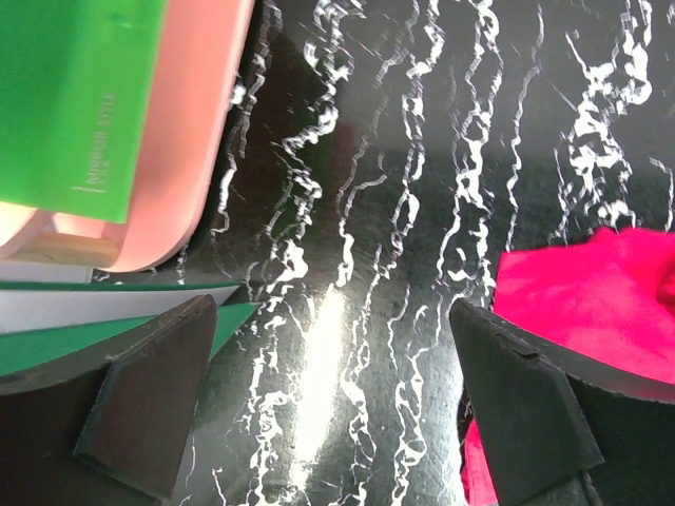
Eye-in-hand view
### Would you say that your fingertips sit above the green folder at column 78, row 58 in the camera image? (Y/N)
N

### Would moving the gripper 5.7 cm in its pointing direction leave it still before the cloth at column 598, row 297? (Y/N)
Y

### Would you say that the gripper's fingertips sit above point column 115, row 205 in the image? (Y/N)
N

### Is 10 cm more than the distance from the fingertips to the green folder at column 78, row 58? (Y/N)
N

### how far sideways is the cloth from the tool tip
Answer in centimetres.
21.4 cm to the right

